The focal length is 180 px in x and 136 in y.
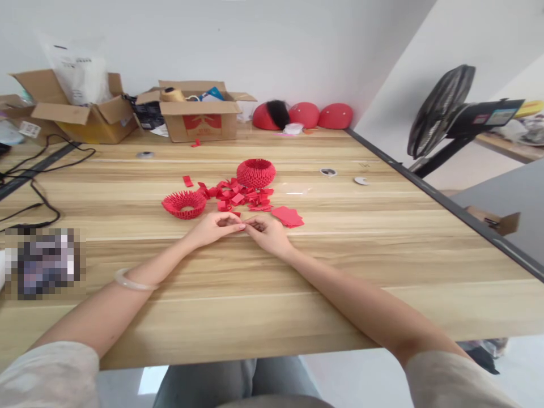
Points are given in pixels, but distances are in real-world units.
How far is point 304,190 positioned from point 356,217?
157 millimetres

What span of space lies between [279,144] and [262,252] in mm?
628

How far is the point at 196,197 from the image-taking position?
395 millimetres

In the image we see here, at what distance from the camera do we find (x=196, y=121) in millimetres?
607

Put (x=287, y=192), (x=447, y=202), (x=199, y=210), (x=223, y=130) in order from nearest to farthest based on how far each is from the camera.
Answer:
(x=199, y=210) < (x=287, y=192) < (x=447, y=202) < (x=223, y=130)

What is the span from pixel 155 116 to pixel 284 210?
75.0 cm

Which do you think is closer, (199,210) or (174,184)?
(199,210)

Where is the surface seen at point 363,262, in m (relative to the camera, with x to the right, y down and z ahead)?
(0.175, 0.152, 0.372)

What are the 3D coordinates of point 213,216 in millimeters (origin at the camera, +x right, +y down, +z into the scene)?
(-115, 31, 324)

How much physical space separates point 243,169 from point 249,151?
0.935 ft

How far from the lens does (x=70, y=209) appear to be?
0.35 m

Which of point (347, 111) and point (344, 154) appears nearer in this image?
point (344, 154)

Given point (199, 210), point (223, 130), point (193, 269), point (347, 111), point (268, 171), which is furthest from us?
point (347, 111)

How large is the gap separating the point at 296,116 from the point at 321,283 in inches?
36.56

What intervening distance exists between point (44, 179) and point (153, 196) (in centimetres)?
32.0

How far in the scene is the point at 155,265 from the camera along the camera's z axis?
246 mm

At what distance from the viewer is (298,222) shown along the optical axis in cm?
42.1

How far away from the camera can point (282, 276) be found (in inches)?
12.44

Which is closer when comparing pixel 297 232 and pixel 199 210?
pixel 199 210

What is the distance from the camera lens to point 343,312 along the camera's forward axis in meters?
0.28

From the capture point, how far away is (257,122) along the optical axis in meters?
0.83

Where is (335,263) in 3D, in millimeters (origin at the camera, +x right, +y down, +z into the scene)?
(120, 153, 357)

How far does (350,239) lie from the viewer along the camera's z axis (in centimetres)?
40.9
